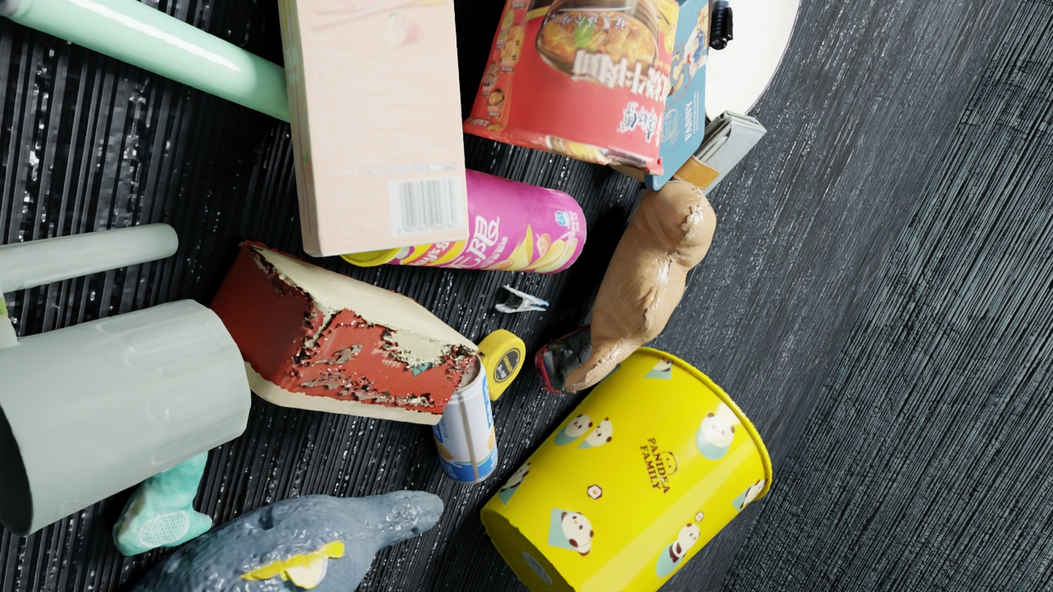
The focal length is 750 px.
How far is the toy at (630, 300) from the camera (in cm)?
73.1
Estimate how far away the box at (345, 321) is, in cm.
46.7
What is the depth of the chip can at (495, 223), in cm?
52.2
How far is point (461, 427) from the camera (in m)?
0.624
